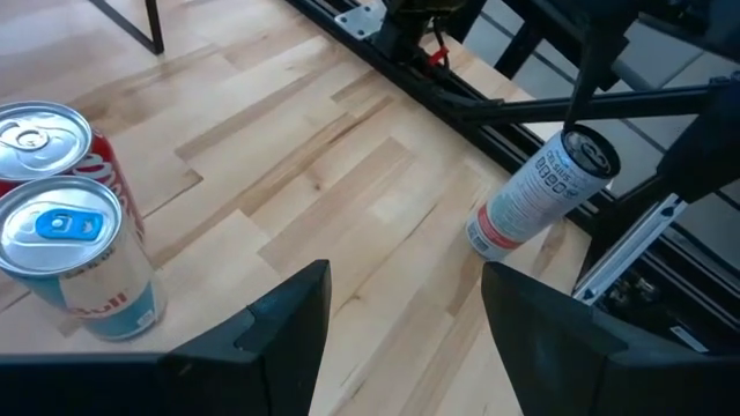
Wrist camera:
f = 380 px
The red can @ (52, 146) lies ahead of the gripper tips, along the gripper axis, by 10.2cm.
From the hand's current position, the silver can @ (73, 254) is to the left.
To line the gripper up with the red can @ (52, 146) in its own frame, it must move 2.0cm up.
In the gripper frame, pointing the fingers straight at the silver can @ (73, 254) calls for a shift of 14.6cm left and 2.0cm down.
